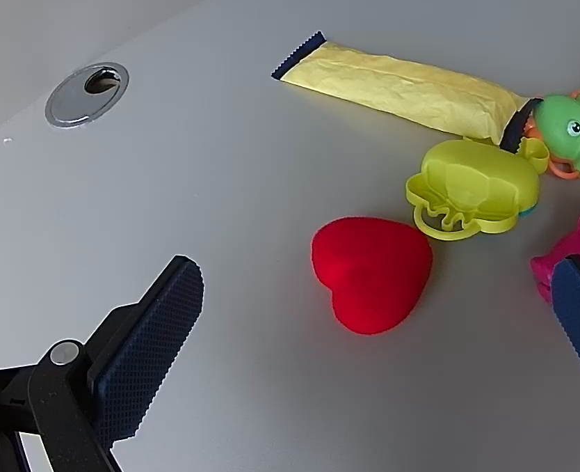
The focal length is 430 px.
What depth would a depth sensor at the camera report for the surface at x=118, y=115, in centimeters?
About 24.4 cm.

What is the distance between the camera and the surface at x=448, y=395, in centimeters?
About 14.7 cm.

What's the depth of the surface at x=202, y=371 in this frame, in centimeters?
About 16.3 cm.

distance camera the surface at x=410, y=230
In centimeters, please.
About 16.2 cm.

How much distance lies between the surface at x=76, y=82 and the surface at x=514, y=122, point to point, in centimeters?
About 28.3 cm.

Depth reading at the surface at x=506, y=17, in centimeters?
About 27.0 cm.

